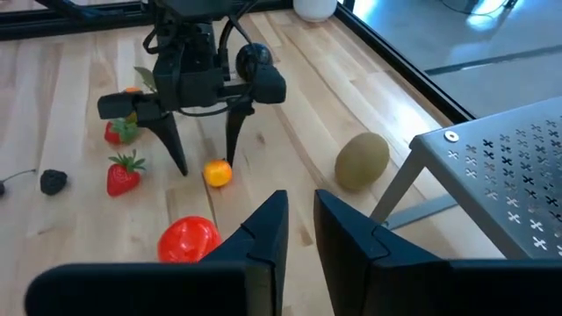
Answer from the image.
If the red strawberry at pixel <124, 178> were picked up and set down at the brown kiwi, it would have traveled across the image to the right.
To reach the leaf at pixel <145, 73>, the brown kiwi would have to move horizontally in the image, toward the left.
